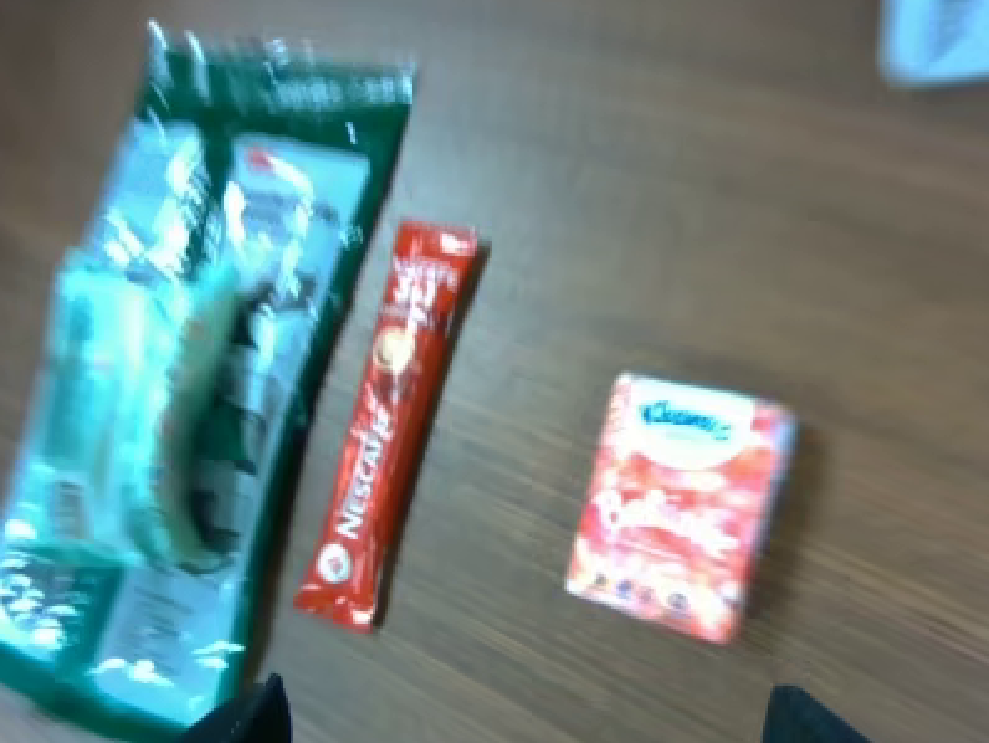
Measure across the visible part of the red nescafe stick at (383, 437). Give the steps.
Actual size ≈ 15.6 cm
Opposite edges: (331, 621), (443, 226)
Size in the image = sqrt((443 - 331)^2 + (621 - 226)^2) = 411 px
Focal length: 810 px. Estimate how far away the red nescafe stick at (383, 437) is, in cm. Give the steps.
Depth = focal length * actual size / size in the image = 810 * 15.6 / 411 = 30.7 cm
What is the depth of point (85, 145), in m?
0.39
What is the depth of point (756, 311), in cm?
27.3
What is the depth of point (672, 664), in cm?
27.0
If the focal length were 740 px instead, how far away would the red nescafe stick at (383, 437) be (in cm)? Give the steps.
Depth = focal length * actual size / size in the image = 740 * 15.6 / 411 = 28.1 cm
